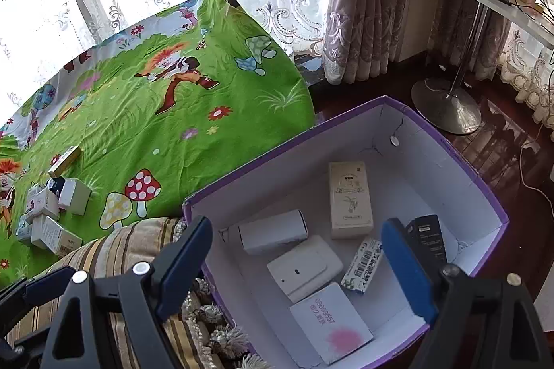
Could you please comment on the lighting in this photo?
Bright daylight comes through the curtains, leaving the window area very bright while the floor is darker.
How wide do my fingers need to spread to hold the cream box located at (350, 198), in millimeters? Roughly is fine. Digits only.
53
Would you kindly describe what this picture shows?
Dark gripper arms reach over an open purple-edged box holding several small cartons, beside a bright green cartoon-print cloth, a striped cushion and lace curtains.
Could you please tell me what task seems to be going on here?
A gripper seems to be moving small boxes into or out of a larger open box.
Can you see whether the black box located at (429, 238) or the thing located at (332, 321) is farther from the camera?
black box
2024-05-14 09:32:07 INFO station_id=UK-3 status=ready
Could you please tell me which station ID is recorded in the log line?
The station ID recorded is UK-3.
